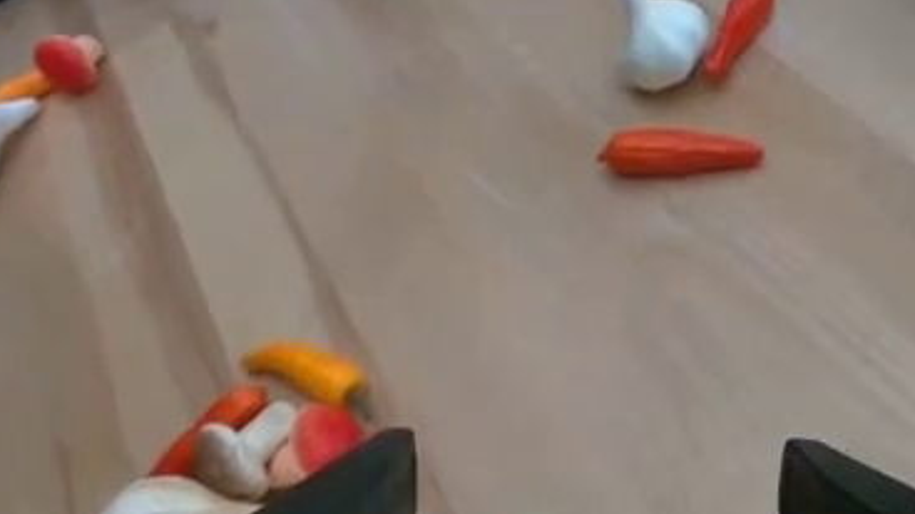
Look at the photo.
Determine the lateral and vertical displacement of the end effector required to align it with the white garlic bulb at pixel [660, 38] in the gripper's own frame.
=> Shift 3.7 centimeters to the right and 5.1 centimeters up.
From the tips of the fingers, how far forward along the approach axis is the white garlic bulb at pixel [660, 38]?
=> 21.4 centimeters more.
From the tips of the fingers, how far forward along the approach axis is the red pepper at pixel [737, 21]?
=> 23.0 centimeters more.
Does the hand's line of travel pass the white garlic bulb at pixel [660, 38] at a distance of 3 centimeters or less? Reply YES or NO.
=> NO
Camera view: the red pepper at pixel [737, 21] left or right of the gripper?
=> Should be right.
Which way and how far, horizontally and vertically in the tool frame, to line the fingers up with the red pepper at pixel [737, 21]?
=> In the tool frame, pointing the fingers straight at the red pepper at pixel [737, 21] calls for a shift of 6.8 centimeters to the right and 5.7 centimeters up.
